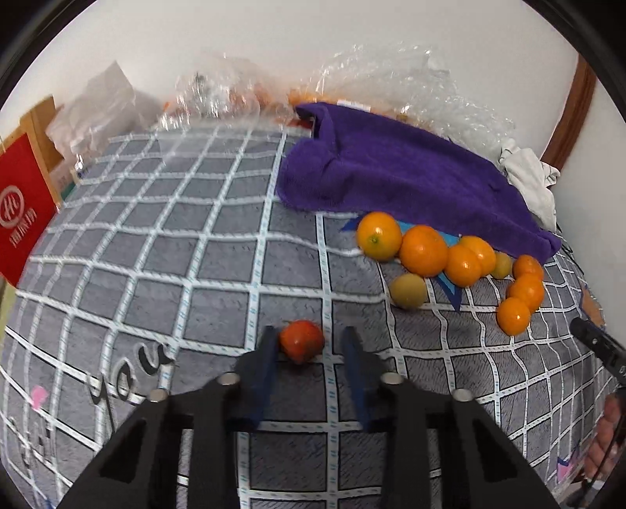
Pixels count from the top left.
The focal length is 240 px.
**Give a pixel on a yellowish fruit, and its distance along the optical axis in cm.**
(408, 292), 13.9 cm

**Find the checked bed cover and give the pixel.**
(156, 255)

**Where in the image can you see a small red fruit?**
(301, 345)

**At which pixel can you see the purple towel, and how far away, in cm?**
(391, 176), 17.7 cm

